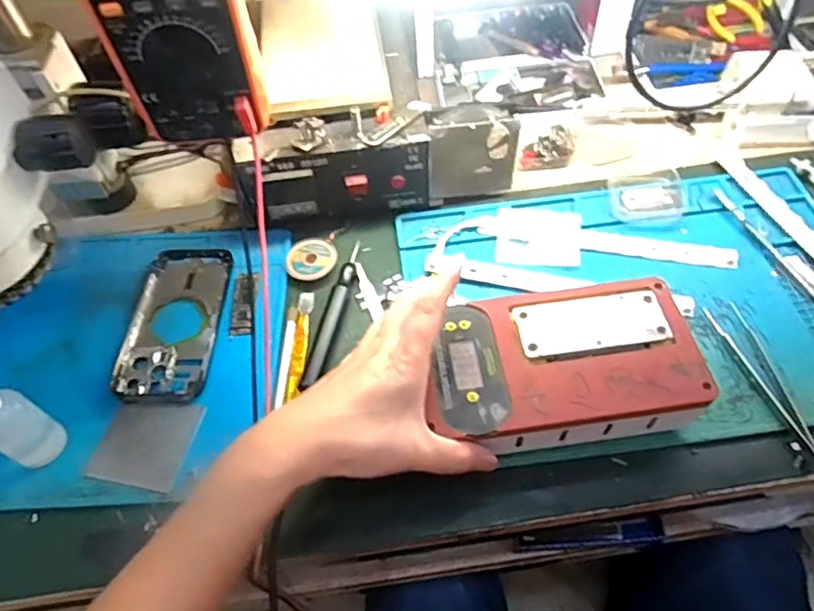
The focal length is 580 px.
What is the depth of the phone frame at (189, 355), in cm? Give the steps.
Opposite edges: (190, 250), (153, 401)
Physical size ≈ 13.0 cm
Apparent size = √((190 − 153)² + (401 − 250)²) = 155 px
Distance = focal length × physical size ÷ apparent size = 580 × 13.0 ÷ 155 = 48.6 cm
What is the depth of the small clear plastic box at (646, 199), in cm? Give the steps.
Opposite edges: (609, 203), (683, 192)
Physical size ≈ 6.9 cm
Apparent size = √((683 − 609)² + (203 − 192)²) = 75 px
Distance = focal length × physical size ÷ apparent size = 580 × 6.9 ÷ 75 = 53.4 cm
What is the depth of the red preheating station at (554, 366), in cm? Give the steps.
Opposite edges: (425, 414), (712, 374)
Physical size ≈ 20.1 cm
Apparent size = √((712 − 425)² + (414 − 374)²) = 290 px
Distance = focal length × physical size ÷ apparent size = 580 × 20.1 ÷ 290 = 40.2 cm
